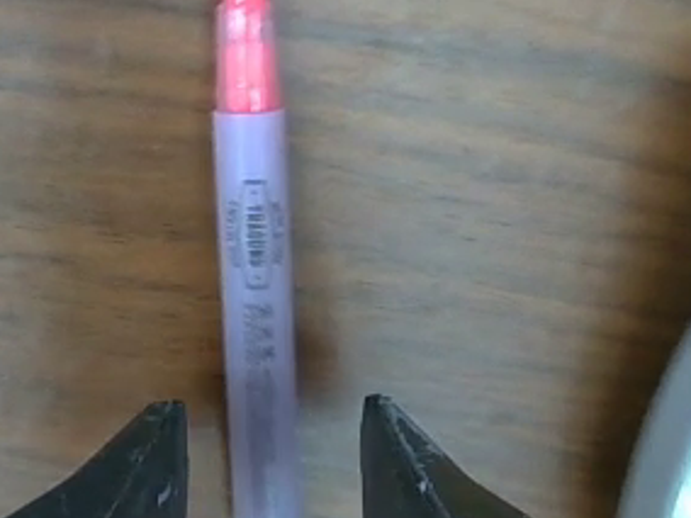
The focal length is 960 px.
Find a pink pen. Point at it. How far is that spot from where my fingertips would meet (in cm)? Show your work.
Where the fingertips would meet: pixel (270, 417), depth ≈ 14.9 cm
Pink pen: pixel (246, 122), depth ≈ 14.4 cm
Forward = object depth - fingertip depth = 14.4 - 14.9 = -0.5 cm
Right of the fingertips ≈ -0.4 cm
Down from the fingertips ≈ -4.5 cm
Total distance = √(forward² + right² + down²) = √((-0.5)² + (-0.4)² + (-4.5)²) = 4.5 cm
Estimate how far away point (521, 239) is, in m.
0.163
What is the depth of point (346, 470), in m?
0.173
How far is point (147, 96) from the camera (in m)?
0.148
